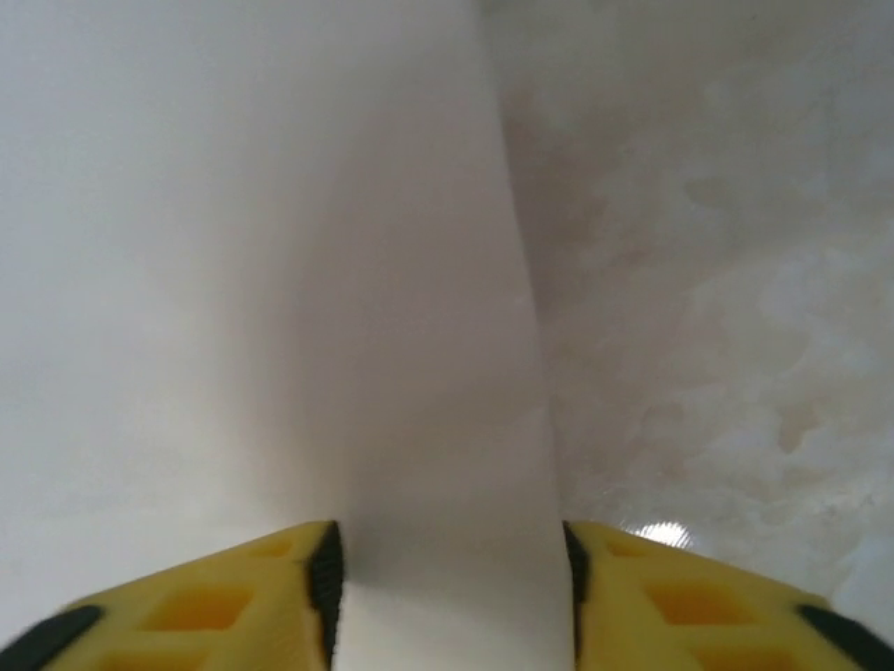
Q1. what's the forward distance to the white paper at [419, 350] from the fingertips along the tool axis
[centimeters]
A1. approx. 6.3 cm

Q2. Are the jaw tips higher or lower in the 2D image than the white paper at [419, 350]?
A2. lower

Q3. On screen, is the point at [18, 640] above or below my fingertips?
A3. below

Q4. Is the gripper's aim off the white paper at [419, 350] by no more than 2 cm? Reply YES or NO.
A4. YES

